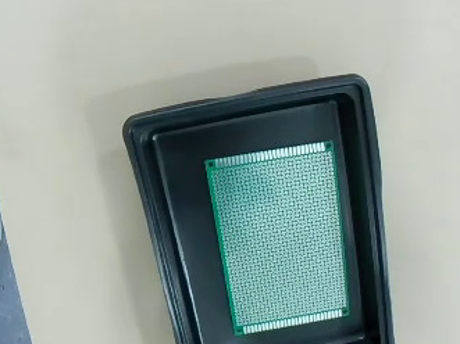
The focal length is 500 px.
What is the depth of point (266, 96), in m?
0.257
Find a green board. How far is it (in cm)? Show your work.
Pixel: (277, 197)
Opposite edges: (222, 248), (341, 228)
Span in pixels = √((341 − 222)² + (248 − 228)²) = 121 px
Actual span ≈ 7.7 cm
Distance = focal length × actual span ÷ span in pixels = 500 × 7.7 ÷ 121 = 31.8 cm
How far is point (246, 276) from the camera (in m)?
0.320
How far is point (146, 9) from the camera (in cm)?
27.0
